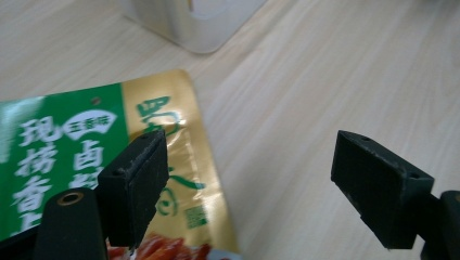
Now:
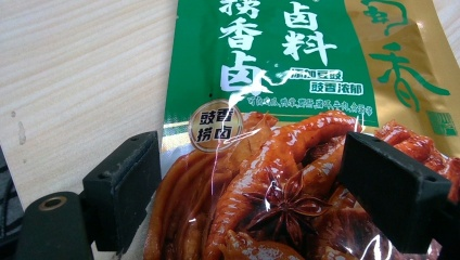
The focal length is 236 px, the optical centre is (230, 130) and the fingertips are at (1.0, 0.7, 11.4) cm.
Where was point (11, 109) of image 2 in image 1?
out of view
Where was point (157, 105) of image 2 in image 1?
out of view
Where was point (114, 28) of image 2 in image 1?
out of view
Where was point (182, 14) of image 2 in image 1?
out of view
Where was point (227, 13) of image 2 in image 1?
[22, 175]
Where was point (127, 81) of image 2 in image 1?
out of view
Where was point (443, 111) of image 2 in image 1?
[199, 203]
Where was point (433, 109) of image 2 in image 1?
[191, 206]
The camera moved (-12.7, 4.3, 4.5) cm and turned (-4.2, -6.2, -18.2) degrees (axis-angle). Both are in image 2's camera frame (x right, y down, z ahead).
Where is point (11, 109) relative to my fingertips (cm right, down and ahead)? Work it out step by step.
Match in image 1: out of view, so can't triangulate
Estimated depth ≈ 11.9 cm
Right of the camera = (x − centre x) × depth ÷ focal length = (11 − 230) × 11.9 ÷ 236 = -11.0 cm
Down from the camera = (y − centre y) × depth ÷ focal length = (109 − 130) × 11.9 ÷ 236 = -1.1 cm
From the fingertips = (right, down, depth) − fingertips = (-11.0, -1.1, 11.9) − (1.0, 0.7, 11.4) = (-12.0, -1.8, 0.5) cm
Between the fingers? no
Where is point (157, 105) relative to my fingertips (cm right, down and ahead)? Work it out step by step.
Match in image 1: out of view, so can't triangulate
Estimated depth ≈ 12.3 cm
Right of the camera = (x − centre x) × depth ÷ focal length = (157 − 230) × 12.3 ÷ 236 = -3.8 cm
Down from the camera = (y − centre y) × depth ÷ focal length = (105 − 130) × 12.3 ÷ 236 = -1.3 cm
From the fingertips = (right, down, depth) − fingertips = (-3.8, -1.3, 12.3) − (1.0, 0.7, 11.4) = (-4.8, -2.0, 0.9) cm
Between the fingers? no
